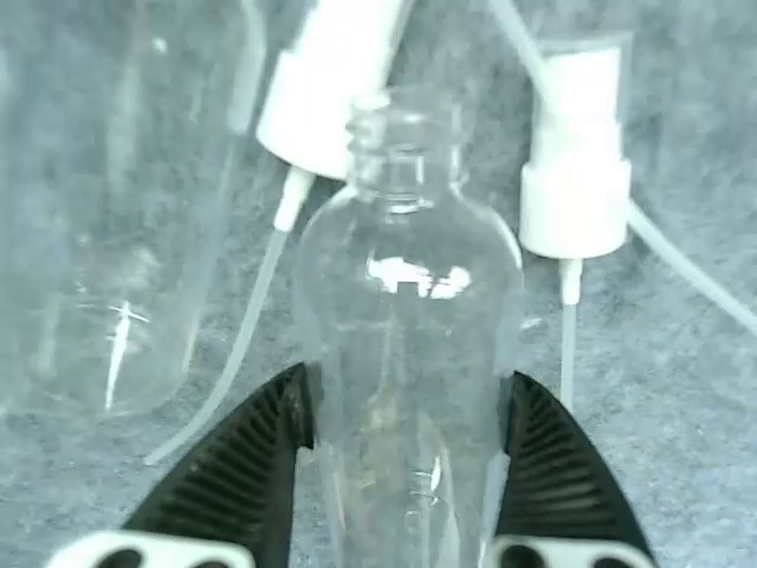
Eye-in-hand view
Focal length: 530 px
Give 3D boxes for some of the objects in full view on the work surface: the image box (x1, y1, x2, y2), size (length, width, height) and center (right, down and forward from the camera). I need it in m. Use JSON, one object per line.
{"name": "white spray pump", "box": [519, 36, 632, 408], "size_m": [0.090, 0.022, 0.020], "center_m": [0.042, -0.007, 0.124]}

